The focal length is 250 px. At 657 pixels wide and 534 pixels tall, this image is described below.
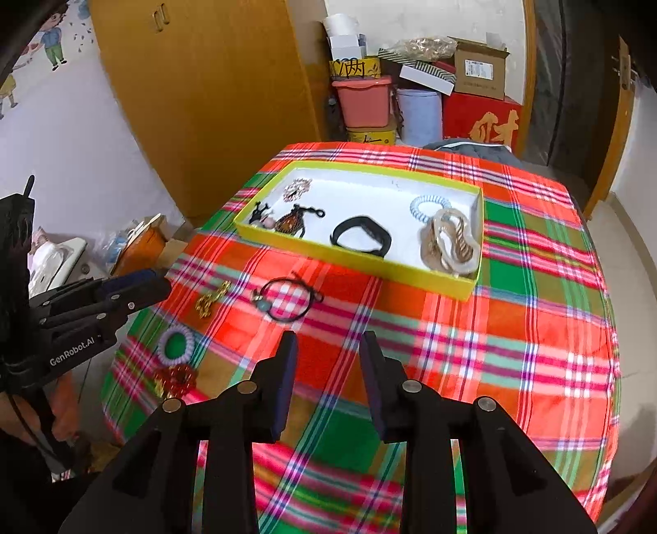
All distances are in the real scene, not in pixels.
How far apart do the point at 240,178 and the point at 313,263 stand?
809mm

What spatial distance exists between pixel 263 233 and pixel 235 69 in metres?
0.67

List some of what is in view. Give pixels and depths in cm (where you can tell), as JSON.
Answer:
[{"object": "plaid cloth", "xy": [492, 329], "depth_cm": 18.8}, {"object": "yellow tray", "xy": [349, 253], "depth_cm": 23.3}, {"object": "black hair tie", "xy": [287, 298]}, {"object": "black band", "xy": [361, 236]}]

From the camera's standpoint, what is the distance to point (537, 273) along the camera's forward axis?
20.6 centimetres

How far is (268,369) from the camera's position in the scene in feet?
0.30

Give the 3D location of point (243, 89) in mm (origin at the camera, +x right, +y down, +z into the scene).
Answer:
(-263, -580, 599)

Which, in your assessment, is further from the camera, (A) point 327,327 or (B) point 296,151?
(B) point 296,151

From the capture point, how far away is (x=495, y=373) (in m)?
0.17

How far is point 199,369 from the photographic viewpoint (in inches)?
8.49

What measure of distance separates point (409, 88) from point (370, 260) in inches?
36.90

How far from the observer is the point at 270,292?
25.8cm

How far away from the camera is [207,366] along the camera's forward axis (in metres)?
0.22

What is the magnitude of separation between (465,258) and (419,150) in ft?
0.93

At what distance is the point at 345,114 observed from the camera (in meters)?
0.84

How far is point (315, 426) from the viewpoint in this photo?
0.17 meters

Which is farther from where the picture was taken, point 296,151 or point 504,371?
point 296,151

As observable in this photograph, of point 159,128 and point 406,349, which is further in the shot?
point 159,128

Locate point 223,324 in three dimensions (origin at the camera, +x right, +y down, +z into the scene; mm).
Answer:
(-107, 51, 243)
